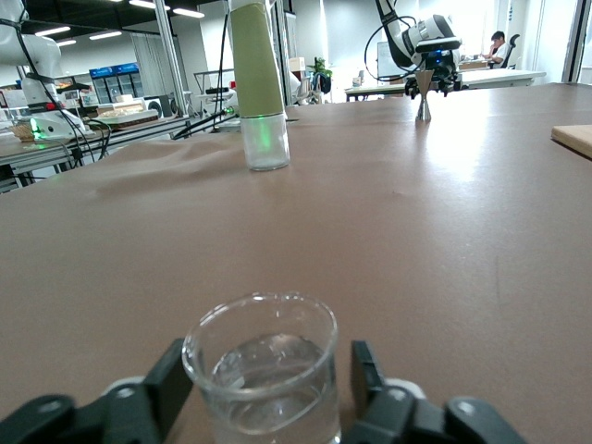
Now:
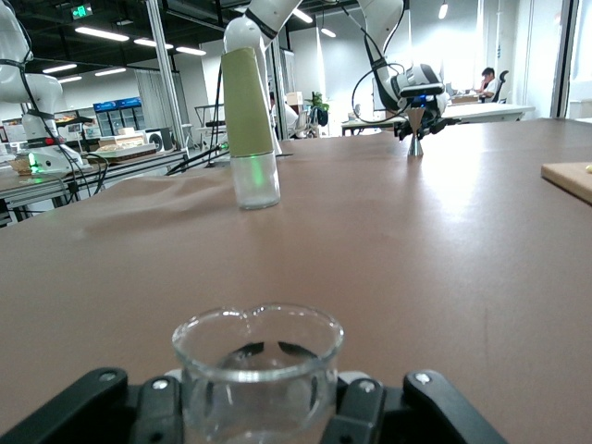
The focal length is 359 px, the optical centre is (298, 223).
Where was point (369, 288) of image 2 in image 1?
[383, 239]
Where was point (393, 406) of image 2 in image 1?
on the gripper
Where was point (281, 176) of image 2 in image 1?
[289, 139]
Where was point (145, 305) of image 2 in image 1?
[167, 256]
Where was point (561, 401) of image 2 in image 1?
[568, 331]
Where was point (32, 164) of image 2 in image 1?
[35, 129]
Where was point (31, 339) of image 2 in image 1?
[62, 285]
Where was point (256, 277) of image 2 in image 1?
[272, 231]
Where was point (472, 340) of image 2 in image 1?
[484, 283]
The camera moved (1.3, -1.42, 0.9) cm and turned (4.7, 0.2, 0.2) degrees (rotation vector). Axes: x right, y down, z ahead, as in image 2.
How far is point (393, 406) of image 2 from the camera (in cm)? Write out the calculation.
Match in image 1: it moves with the camera, so can't triangulate
Estimated depth ~ 10.4 cm
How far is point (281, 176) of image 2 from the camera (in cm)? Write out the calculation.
Match in image 1: (289, 139)
Lens distortion: small
Without the rotation = (289, 139) rotated by (-4.7, -0.2, -0.2) degrees = (288, 170)
Shift in x = 288 - 281 = 7 px, too small to triangulate
Estimated depth ~ 81.0 cm
